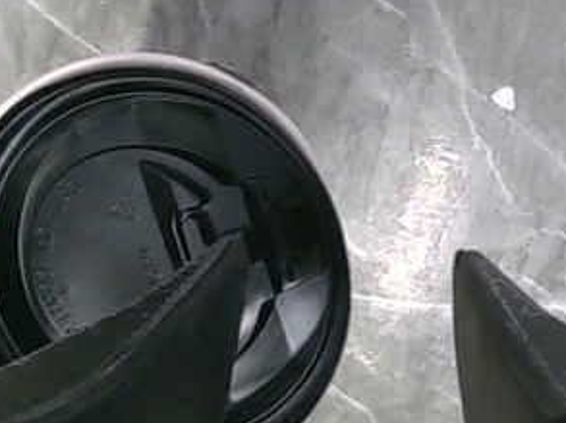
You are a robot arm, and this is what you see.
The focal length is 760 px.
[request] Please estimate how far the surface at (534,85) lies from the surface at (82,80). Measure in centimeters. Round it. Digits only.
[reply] 18
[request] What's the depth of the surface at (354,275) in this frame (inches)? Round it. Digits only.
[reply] 12
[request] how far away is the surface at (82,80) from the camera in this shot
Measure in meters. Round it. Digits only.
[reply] 0.17
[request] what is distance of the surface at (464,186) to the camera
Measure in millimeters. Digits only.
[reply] 288
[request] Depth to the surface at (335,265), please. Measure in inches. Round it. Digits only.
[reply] 7
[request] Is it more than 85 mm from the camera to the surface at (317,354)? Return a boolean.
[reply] true
